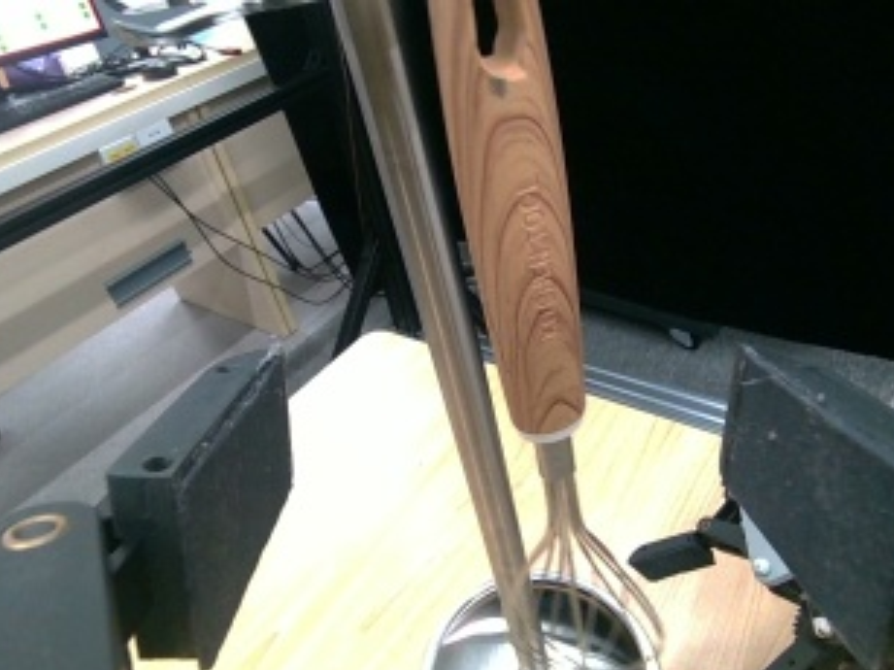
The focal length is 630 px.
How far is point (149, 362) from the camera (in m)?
1.828
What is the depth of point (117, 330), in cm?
200.5
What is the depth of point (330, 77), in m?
1.320
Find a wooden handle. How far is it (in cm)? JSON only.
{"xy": [505, 150], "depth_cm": 11.8}
